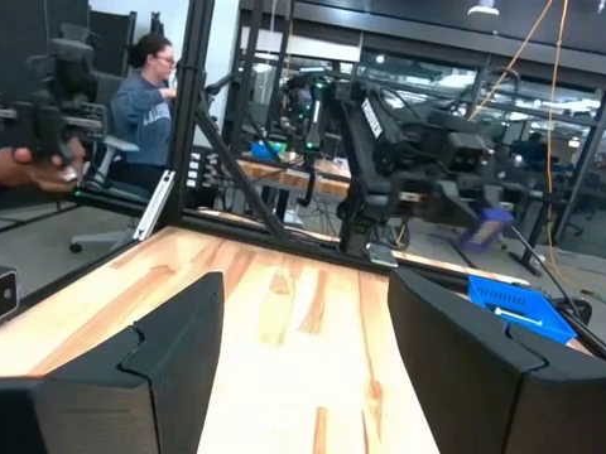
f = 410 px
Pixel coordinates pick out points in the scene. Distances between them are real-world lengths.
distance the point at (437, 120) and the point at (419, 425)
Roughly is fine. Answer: 412 mm.
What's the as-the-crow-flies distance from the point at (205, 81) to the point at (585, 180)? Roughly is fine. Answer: 4898 mm.
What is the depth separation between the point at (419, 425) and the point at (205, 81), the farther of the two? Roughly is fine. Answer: 348 mm.
